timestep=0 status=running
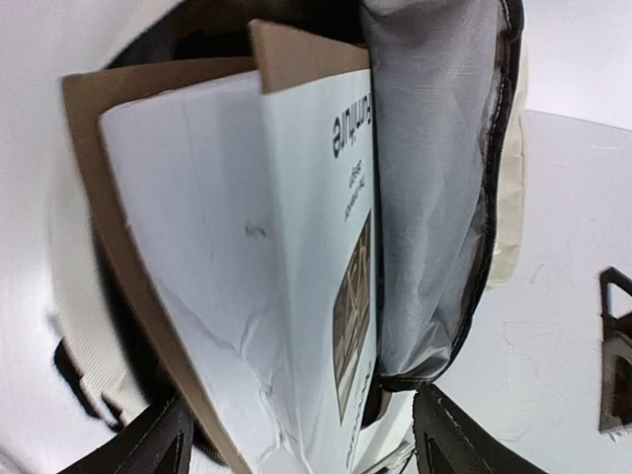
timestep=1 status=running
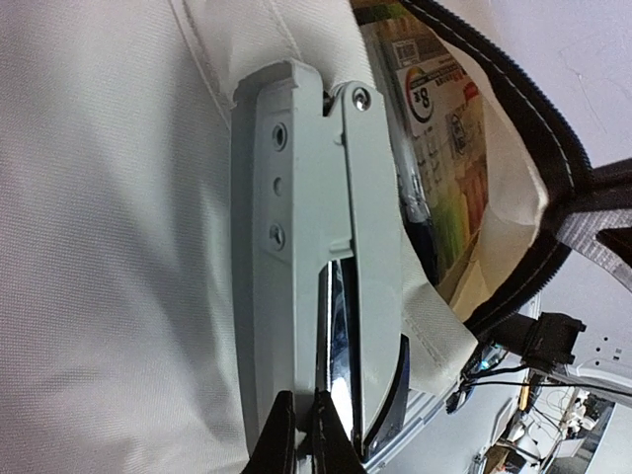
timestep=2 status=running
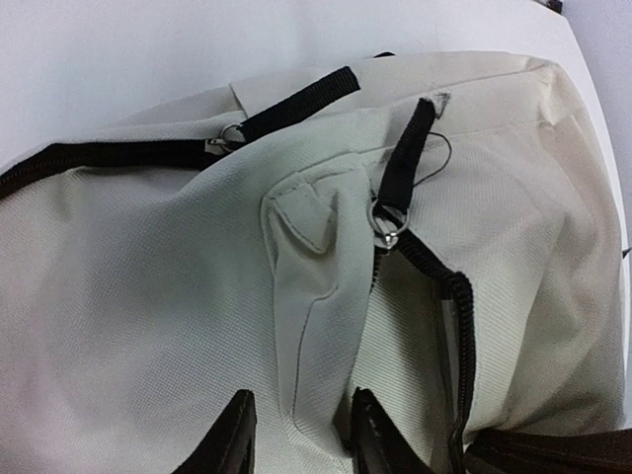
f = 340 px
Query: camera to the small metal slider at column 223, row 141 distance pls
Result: 11.8cm
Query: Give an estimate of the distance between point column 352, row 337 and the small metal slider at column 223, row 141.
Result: 8.1cm
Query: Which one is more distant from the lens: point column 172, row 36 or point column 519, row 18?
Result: point column 519, row 18
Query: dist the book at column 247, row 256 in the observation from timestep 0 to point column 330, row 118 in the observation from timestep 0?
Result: 4.2cm
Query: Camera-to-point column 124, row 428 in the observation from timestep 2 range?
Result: 9.9cm
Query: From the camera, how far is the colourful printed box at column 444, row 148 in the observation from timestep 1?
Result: 15.8cm
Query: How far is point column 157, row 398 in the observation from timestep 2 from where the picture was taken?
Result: 10.3cm
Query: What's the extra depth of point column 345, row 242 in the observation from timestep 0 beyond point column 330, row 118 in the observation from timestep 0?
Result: 2.3cm
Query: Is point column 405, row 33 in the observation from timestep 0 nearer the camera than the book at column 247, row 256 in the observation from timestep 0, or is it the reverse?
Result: the book at column 247, row 256 in the observation from timestep 0
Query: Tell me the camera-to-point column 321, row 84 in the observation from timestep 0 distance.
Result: 7.4cm
